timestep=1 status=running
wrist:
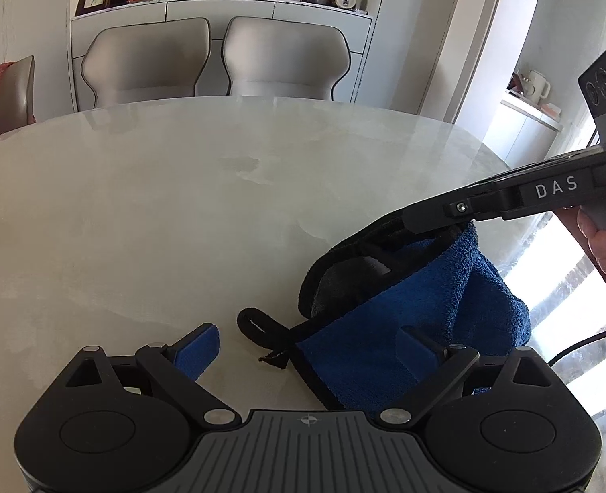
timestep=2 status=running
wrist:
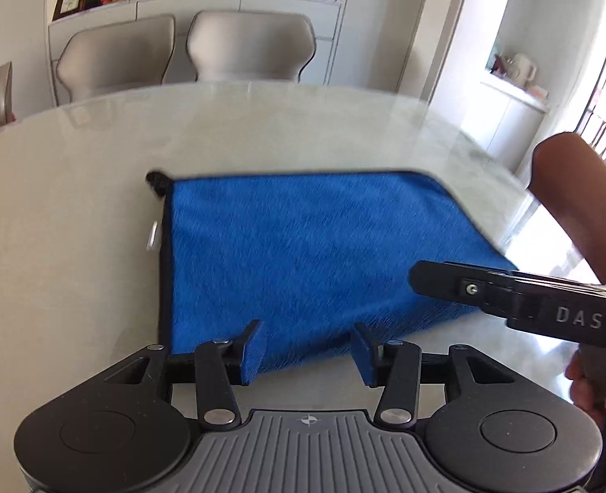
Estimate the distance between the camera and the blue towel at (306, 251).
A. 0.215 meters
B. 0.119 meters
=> A.
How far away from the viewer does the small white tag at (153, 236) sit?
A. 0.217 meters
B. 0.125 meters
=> A.
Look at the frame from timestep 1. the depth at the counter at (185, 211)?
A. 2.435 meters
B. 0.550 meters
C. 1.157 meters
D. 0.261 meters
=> D.
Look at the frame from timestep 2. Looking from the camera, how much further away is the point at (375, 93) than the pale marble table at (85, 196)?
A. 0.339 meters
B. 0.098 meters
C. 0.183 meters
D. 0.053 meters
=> A.
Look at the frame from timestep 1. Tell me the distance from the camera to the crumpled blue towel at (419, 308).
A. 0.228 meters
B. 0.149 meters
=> B.
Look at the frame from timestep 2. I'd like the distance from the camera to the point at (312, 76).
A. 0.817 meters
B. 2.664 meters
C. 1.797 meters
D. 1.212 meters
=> D.
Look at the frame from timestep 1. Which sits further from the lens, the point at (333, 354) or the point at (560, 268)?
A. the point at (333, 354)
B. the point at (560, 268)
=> B.
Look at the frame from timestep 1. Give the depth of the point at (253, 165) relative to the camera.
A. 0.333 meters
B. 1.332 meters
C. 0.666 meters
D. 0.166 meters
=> A.
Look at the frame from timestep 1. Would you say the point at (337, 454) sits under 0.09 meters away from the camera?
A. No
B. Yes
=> B.
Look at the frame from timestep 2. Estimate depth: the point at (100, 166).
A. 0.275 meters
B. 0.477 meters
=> A.
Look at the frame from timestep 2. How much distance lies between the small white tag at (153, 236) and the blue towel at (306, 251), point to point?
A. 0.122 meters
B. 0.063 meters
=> A.
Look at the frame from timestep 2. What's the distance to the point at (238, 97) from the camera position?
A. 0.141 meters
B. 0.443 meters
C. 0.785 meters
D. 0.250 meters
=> B.
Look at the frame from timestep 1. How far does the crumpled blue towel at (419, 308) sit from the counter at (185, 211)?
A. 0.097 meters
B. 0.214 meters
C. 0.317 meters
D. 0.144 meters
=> B.
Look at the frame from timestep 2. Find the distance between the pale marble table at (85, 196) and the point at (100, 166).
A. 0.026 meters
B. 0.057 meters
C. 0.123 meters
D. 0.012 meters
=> B.
